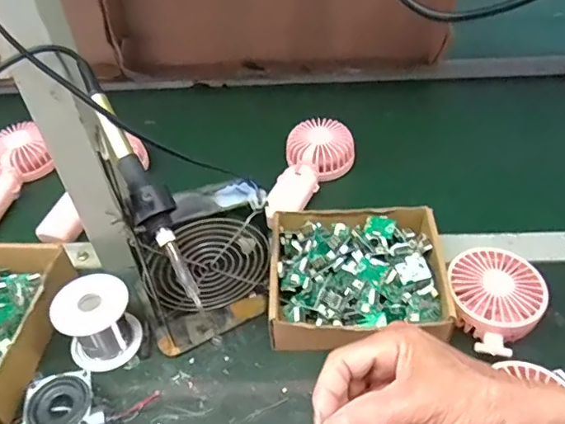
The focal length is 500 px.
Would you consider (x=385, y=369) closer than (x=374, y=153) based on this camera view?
Yes

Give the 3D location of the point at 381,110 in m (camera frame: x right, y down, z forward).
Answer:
(0.164, -0.168, 0.832)

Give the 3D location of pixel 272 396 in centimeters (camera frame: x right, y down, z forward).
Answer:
(-0.8, 16.1, 44.1)

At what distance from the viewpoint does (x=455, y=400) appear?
0.27 m

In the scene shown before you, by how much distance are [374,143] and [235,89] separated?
246 mm

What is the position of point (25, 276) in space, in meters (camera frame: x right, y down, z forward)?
(-0.266, 0.067, 0.532)

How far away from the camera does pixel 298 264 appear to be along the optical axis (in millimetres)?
481

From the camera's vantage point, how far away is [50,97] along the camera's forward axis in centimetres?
41.1

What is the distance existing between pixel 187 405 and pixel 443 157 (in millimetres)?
598

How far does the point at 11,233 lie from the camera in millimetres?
658

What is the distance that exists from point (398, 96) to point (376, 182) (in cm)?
15.0

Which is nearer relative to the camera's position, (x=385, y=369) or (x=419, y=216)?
(x=385, y=369)

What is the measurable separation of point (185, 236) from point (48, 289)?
0.15 m

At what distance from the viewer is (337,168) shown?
636mm

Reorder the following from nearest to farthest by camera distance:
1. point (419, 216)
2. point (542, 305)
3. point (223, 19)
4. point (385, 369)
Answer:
point (385, 369) < point (542, 305) < point (419, 216) < point (223, 19)

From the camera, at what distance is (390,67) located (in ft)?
2.64

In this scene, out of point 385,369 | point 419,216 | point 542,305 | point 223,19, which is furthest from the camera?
point 223,19

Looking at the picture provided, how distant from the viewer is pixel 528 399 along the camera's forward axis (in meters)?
0.28

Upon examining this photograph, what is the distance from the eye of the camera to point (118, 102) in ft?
2.64

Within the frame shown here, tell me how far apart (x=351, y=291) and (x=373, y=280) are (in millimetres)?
22

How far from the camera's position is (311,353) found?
460mm

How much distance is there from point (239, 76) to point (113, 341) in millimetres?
490

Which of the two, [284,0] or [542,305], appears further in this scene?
[284,0]
